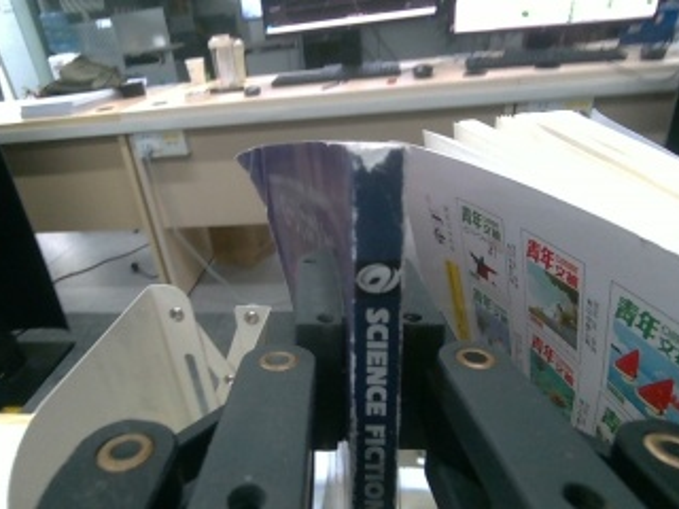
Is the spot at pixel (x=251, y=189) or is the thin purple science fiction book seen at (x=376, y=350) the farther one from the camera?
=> spot at pixel (x=251, y=189)
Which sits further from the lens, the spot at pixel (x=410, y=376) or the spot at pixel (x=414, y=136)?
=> spot at pixel (x=414, y=136)
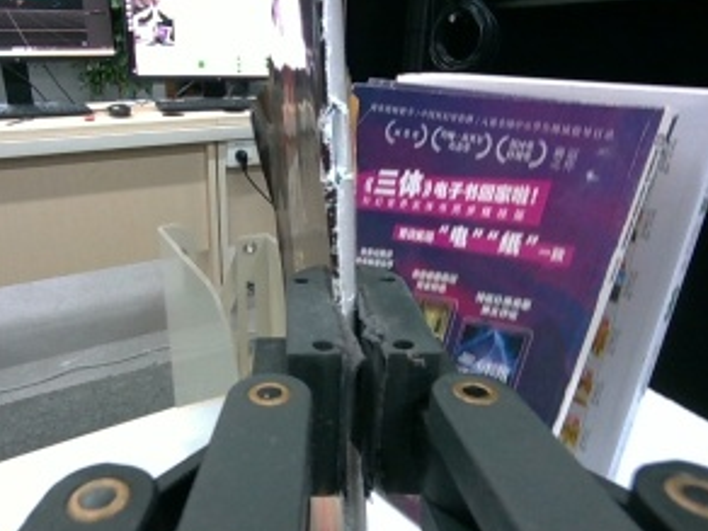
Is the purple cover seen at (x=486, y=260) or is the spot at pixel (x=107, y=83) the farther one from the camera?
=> spot at pixel (x=107, y=83)
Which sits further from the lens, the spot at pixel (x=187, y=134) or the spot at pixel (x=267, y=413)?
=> spot at pixel (x=187, y=134)
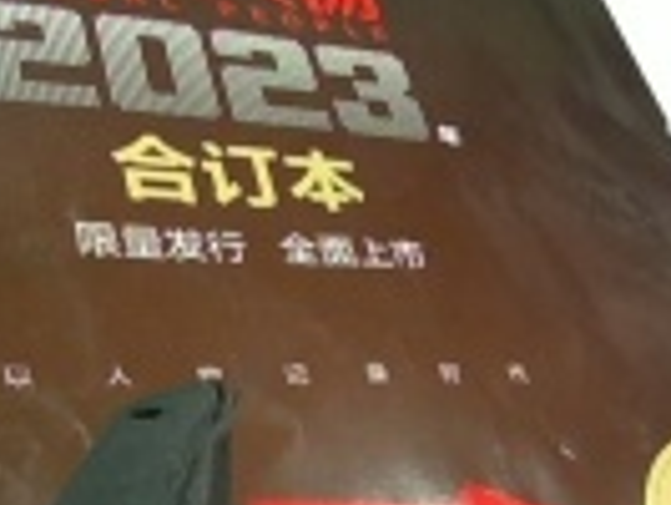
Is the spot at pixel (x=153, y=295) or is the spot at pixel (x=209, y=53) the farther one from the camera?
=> spot at pixel (x=209, y=53)
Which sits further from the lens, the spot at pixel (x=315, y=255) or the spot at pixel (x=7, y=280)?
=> spot at pixel (x=315, y=255)
